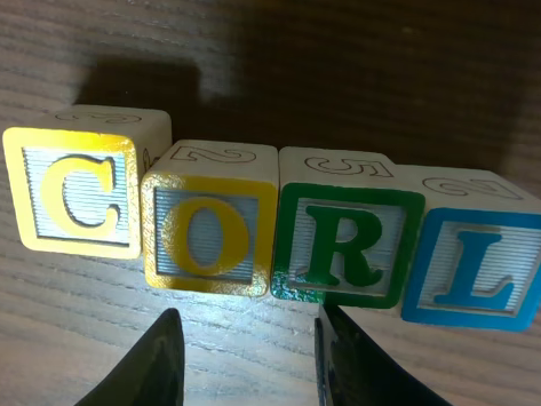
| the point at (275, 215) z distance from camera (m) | 0.081 |
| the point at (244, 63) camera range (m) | 0.097 |
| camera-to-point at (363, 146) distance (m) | 0.106 |
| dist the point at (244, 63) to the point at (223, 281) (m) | 0.056 |
